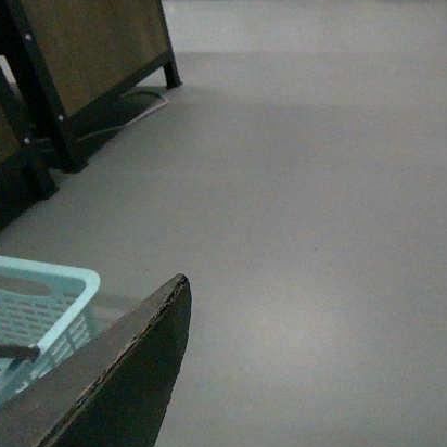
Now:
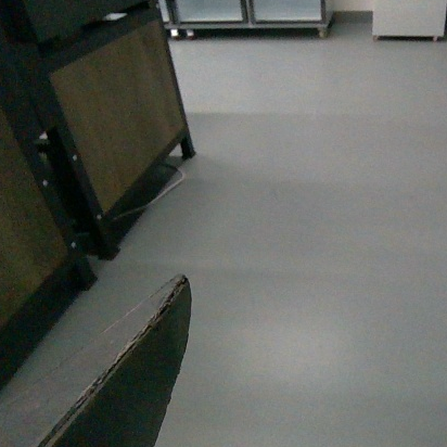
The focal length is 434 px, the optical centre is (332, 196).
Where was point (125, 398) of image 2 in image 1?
on the gripper
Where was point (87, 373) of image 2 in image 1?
on the gripper
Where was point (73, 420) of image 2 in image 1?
on the gripper
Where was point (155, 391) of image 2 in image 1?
on the gripper
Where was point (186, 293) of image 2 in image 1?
on the gripper
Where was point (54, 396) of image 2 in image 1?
on the gripper
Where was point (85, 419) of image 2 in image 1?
on the gripper
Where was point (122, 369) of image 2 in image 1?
on the gripper
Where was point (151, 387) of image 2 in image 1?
on the gripper
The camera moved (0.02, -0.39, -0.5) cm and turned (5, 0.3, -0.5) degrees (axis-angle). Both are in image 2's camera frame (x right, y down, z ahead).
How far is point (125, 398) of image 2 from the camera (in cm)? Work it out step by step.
Same point in image 1: it moves with the camera, so can't triangulate
Depth by eye ≈ 7.3 cm
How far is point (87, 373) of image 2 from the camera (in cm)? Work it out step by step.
Same point in image 1: it moves with the camera, so can't triangulate
Depth by eye ≈ 6.8 cm
